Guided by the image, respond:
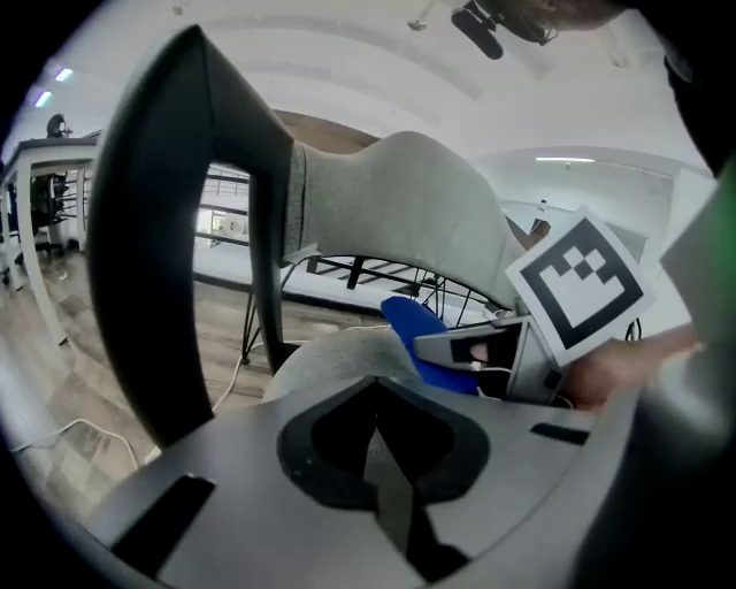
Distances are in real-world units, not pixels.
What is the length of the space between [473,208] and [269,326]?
405mm

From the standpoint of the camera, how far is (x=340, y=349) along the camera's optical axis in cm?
20.1

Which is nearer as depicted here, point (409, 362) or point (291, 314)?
point (409, 362)

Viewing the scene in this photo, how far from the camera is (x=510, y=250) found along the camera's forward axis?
308mm

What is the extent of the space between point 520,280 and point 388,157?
0.850 ft

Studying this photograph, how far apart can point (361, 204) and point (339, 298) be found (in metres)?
0.840

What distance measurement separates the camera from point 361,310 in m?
1.075

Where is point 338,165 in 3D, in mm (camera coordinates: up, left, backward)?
(141, 37, -162)

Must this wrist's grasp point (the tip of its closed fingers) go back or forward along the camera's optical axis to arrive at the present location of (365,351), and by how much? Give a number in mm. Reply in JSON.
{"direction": "forward", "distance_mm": 99}

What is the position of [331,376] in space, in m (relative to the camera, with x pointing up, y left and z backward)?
(-0.081, 0.040, -0.158)

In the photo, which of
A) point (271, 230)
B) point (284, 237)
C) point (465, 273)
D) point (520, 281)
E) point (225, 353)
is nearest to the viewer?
point (520, 281)

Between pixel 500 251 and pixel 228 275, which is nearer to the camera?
pixel 500 251

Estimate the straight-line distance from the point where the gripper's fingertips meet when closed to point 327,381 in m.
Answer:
0.071

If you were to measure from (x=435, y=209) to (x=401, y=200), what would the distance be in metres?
0.075

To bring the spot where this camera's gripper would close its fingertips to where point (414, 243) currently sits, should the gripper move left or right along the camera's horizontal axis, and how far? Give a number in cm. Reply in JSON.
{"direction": "right", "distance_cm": 7.2}

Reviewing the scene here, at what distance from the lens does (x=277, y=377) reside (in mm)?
143

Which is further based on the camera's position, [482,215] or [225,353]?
[225,353]

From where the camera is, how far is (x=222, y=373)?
0.457 metres

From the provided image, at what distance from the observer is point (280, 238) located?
0.133 meters

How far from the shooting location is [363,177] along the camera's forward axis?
0.212 m

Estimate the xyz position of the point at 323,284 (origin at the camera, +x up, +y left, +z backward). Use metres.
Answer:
(0.061, 0.310, -1.086)

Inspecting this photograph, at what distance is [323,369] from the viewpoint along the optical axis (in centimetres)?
16.4

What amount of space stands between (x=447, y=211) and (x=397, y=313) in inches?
9.54

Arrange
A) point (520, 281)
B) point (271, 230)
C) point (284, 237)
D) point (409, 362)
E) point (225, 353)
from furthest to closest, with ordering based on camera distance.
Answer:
point (225, 353) → point (409, 362) → point (284, 237) → point (271, 230) → point (520, 281)

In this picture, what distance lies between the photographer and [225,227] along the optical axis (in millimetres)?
855

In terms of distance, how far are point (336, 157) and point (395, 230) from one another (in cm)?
15.7

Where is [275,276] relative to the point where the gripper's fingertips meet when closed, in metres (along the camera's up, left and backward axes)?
(0.069, 0.094, -0.032)
